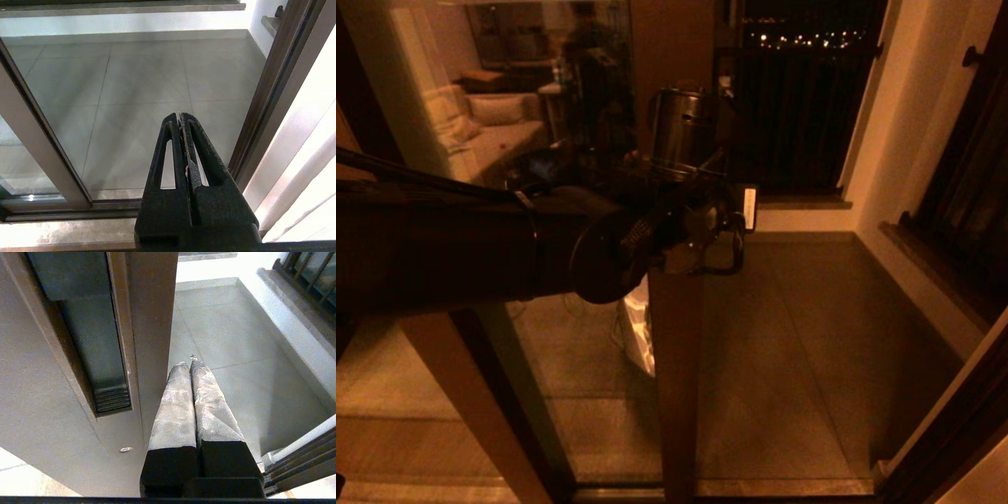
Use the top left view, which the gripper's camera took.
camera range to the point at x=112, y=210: 100.3 centimeters
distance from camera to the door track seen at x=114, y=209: 100.3 centimeters
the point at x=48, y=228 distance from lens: 98.2 centimeters
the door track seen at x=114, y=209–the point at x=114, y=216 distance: 3.2 centimeters
